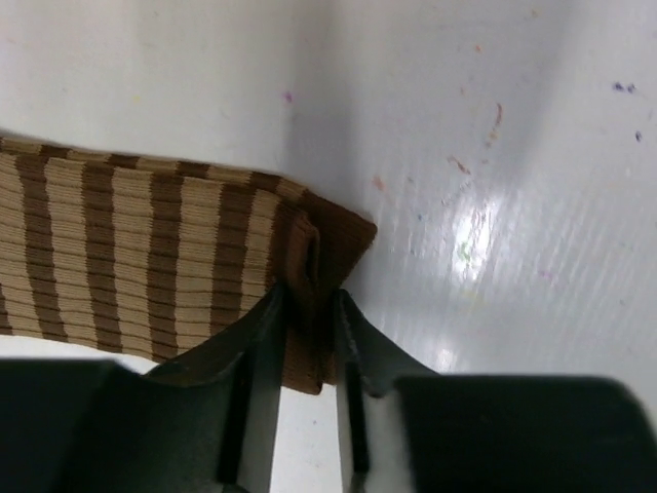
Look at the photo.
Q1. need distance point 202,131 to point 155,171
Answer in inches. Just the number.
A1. 0.8

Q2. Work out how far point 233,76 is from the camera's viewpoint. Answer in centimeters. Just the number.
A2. 12.9

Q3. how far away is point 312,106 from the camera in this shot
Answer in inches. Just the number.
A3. 5.1

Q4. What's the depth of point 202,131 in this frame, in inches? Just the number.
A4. 5.3

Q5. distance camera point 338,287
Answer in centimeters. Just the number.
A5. 14.4

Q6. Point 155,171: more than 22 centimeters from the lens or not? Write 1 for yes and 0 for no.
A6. 0

